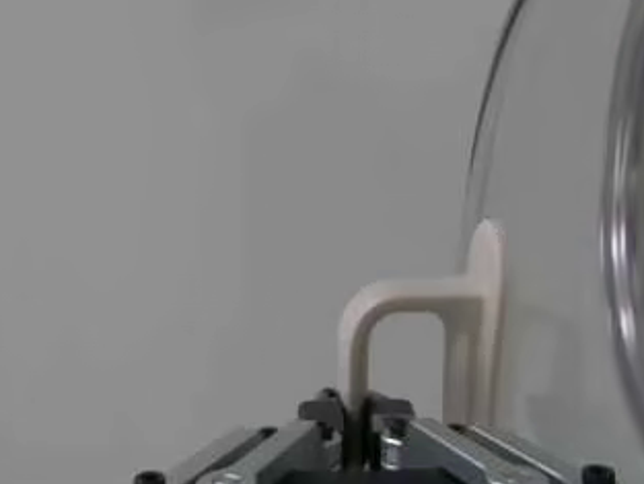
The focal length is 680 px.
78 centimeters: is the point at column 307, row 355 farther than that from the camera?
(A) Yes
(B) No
(B) No
